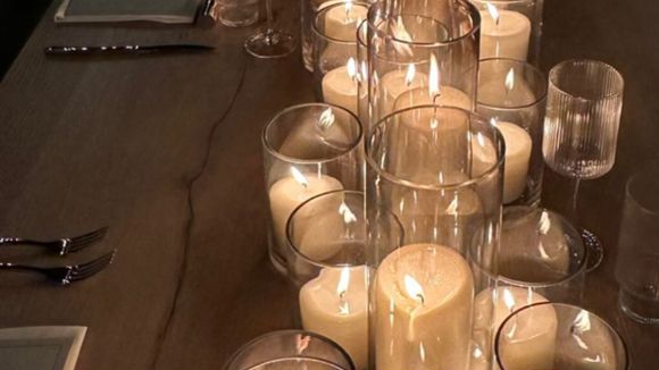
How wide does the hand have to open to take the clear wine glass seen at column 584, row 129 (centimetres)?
6 centimetres or so.
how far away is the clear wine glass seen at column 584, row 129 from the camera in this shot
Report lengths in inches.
49 inches or so.
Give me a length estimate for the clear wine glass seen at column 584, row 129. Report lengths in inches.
About 7 inches, I think.
